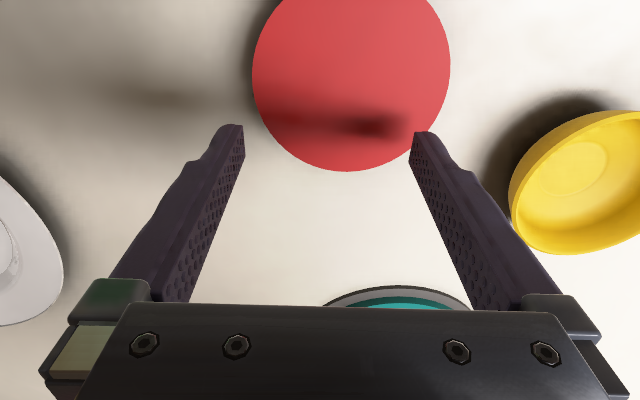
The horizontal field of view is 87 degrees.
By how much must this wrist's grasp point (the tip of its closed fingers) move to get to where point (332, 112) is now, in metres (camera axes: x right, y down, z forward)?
(0.003, -0.019, 0.015)

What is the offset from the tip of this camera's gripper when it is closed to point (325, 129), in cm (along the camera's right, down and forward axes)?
(-0.1, -1.1, 2.1)

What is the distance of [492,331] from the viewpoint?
2.39 inches

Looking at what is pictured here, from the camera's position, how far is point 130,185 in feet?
0.783

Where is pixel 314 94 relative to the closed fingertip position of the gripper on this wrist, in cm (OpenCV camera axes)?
(-0.7, -2.7, 1.0)

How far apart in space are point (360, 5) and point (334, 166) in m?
0.083

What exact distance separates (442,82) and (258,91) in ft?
0.308

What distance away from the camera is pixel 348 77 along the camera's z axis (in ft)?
0.561

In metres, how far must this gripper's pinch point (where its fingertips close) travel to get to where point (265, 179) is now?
0.082

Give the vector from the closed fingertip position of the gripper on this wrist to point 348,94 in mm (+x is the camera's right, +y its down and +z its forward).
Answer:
(11, -27, 10)

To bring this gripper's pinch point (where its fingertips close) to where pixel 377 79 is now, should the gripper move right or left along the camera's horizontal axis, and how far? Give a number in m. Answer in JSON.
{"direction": "right", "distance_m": 0.025}

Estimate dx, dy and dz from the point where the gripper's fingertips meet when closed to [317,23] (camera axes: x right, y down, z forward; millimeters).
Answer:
(-5, -54, -9)

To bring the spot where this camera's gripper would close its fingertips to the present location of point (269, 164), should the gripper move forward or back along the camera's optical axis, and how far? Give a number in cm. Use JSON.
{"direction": "forward", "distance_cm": 6.3}

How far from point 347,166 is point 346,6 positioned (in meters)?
0.082

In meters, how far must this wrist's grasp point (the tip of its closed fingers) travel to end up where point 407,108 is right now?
0.049

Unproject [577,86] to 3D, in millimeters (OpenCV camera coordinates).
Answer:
(151, -67, 199)

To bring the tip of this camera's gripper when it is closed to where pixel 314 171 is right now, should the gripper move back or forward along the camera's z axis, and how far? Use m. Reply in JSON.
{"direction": "forward", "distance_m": 0.066}

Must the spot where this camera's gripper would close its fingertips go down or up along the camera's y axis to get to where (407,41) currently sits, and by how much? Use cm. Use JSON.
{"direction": "up", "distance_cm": 4.8}

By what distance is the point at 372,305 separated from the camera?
0.962 feet

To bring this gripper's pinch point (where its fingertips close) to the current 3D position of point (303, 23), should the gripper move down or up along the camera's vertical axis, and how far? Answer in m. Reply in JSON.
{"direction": "up", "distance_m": 0.054}
